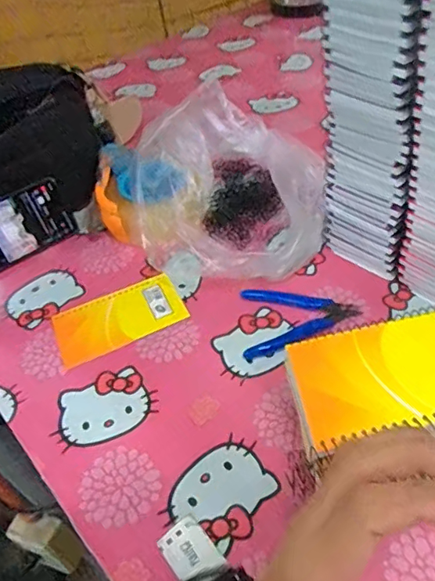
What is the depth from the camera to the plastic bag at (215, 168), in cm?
62.0
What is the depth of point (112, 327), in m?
0.54
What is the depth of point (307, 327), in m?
0.52
